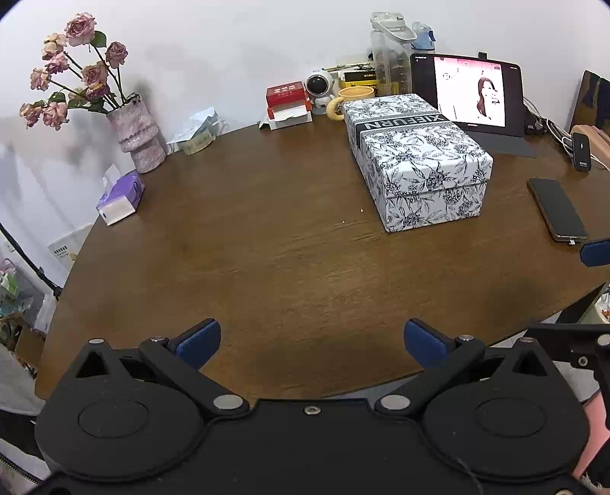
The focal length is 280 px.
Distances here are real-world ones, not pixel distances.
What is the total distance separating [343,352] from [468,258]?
20.2 centimetres

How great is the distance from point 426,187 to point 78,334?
61.5 centimetres

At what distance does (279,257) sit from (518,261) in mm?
338

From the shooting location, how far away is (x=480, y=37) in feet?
2.036

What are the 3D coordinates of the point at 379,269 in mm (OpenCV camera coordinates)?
(85, 24, 354)

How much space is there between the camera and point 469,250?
1.126ft

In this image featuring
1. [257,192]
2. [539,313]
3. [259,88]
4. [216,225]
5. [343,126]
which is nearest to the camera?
[539,313]

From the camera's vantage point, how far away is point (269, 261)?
1.308 ft

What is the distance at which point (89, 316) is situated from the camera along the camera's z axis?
39.5 cm

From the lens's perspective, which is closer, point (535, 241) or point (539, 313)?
point (539, 313)

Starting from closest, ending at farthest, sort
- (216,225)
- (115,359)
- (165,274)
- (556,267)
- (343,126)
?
(115,359) → (556,267) → (165,274) → (216,225) → (343,126)

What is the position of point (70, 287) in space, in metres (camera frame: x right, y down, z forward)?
(-0.545, 0.083, 0.465)

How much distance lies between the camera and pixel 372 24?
511 mm

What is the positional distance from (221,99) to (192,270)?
23.13 inches

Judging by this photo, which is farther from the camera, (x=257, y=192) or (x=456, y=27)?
(x=456, y=27)

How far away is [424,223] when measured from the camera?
38.2 centimetres

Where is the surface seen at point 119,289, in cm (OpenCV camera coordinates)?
(-34.7, 7.1, 42.4)

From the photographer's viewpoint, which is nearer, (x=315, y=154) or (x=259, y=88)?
(x=315, y=154)

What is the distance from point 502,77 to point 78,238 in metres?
1.661

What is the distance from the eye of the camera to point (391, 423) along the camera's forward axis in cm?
5.2

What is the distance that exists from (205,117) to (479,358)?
0.859 m

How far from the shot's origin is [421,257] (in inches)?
13.90

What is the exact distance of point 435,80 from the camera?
532mm
